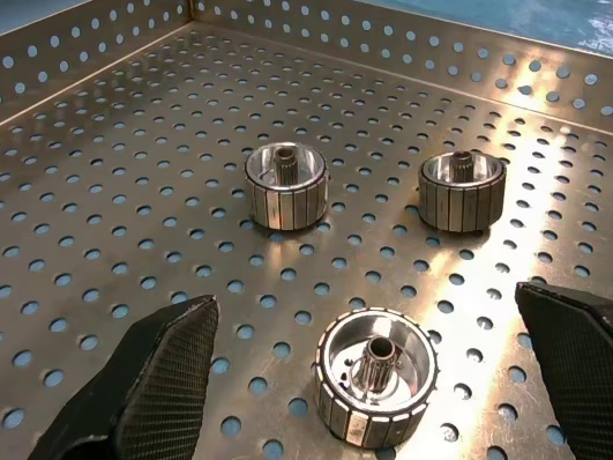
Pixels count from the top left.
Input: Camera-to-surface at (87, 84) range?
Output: 0.34 meters
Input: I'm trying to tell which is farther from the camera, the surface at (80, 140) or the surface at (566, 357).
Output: the surface at (80, 140)
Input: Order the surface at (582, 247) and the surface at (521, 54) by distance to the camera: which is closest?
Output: the surface at (582, 247)
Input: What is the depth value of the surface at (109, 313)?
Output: 0.20 meters
